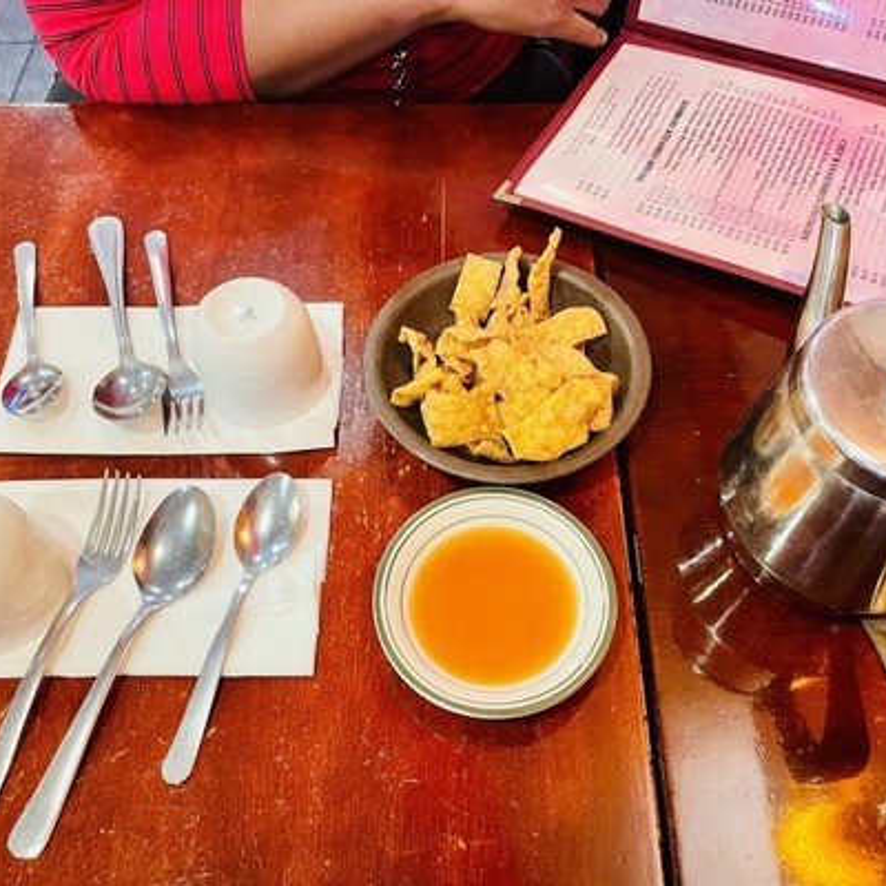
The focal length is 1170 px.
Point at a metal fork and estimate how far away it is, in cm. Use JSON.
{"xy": [85, 581], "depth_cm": 54.1}
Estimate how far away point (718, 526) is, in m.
0.564
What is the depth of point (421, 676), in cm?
49.7
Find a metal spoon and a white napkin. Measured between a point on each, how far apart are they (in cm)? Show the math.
Metal spoon: pixel (160, 583), depth ≈ 53.7 cm
White napkin: pixel (178, 623), depth ≈ 53.0 cm
Offset in the image plane ≈ 2.0 cm
Depth offset = 53.7 - 53.0 = 0.7 cm
Distance = √(offset in the image plane² + depth offset²) = √(2.0² + 0.7²) = 2.1 cm
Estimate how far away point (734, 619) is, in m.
0.534
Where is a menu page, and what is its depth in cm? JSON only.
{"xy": [771, 173], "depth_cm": 68.6}
